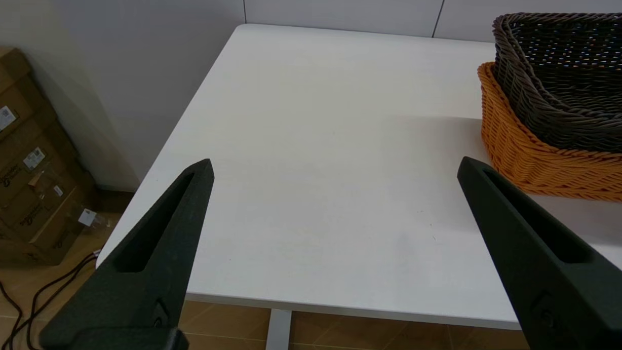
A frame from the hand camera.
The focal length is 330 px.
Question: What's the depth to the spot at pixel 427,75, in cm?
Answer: 57.8 centimetres from the camera.

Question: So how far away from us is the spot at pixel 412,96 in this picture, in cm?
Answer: Its depth is about 52.6 centimetres.

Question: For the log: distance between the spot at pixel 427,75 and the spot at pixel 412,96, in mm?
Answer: approx 85 millimetres

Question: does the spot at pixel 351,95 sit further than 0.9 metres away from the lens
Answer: nope

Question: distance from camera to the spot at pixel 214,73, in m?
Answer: It's about 0.543 metres away.

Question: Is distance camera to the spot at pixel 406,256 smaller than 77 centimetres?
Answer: yep

